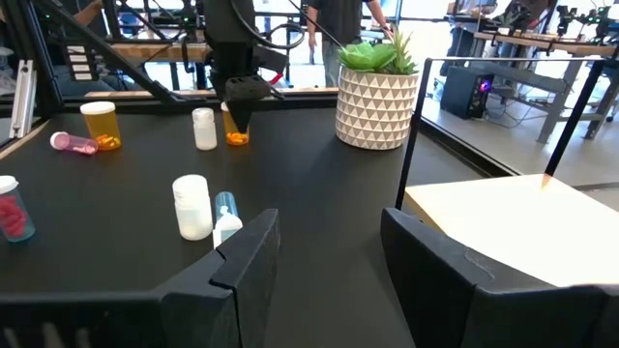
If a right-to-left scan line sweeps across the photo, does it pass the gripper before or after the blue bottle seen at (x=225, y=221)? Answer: before
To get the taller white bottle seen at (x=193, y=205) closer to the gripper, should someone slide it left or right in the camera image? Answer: right
